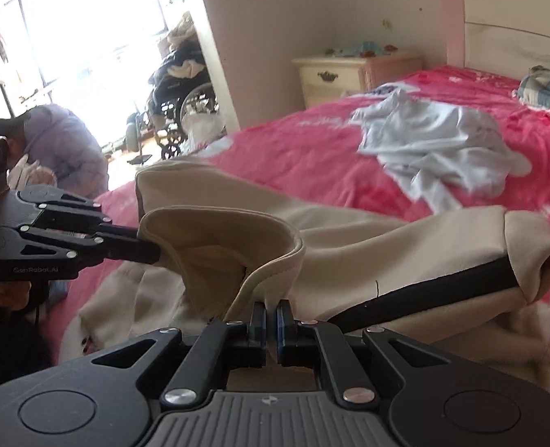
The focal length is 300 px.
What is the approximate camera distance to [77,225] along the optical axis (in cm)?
21.2

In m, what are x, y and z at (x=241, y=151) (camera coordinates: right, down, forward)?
(-0.072, -0.153, 0.634)

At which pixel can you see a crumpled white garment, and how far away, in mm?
(436, 147), 427 mm

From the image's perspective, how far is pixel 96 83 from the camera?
2.450 meters

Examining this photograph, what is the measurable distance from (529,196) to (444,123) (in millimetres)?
191

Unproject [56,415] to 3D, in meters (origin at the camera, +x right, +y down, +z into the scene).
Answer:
(-0.043, 0.037, 0.039)

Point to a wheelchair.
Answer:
(179, 90)

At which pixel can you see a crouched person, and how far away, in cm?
(65,147), 94.8 cm

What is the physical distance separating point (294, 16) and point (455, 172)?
1542mm

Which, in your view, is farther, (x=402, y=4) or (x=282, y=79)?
(x=282, y=79)

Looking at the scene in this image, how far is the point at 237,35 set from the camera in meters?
1.385

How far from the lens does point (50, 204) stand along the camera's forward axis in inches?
8.17

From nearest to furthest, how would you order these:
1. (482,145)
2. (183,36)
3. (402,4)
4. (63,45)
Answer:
1. (482,145)
2. (402,4)
3. (183,36)
4. (63,45)

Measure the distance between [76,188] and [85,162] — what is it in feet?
0.355

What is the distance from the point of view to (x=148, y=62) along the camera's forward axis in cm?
258.0

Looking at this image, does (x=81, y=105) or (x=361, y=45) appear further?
(x=81, y=105)

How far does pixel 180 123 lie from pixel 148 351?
80.93 inches

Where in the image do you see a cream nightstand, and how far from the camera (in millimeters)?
[338,74], 1209 millimeters

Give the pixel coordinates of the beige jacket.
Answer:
(375, 241)

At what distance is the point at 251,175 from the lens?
1.775 ft

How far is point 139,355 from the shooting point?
0.229ft

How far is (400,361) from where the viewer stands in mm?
64
